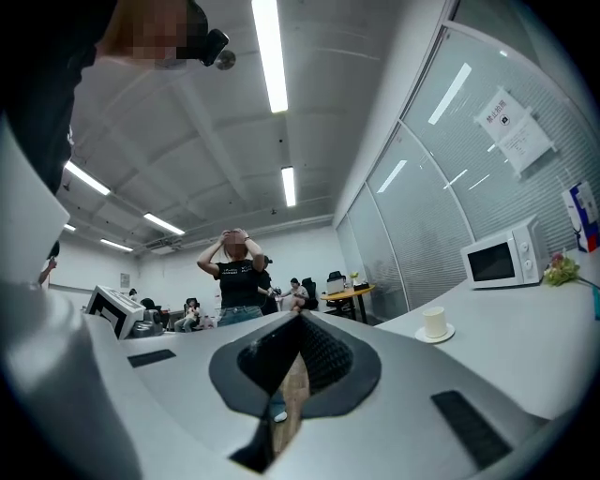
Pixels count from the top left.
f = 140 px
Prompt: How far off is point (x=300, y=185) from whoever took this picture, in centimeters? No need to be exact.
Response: about 364 cm

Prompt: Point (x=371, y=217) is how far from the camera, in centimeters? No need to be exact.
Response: about 210 cm

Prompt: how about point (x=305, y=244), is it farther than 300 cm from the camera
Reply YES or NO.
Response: YES

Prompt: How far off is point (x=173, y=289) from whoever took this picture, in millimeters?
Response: about 3563 mm

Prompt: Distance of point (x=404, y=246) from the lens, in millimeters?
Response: about 1487 mm

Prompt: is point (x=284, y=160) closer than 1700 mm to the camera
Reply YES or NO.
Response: NO

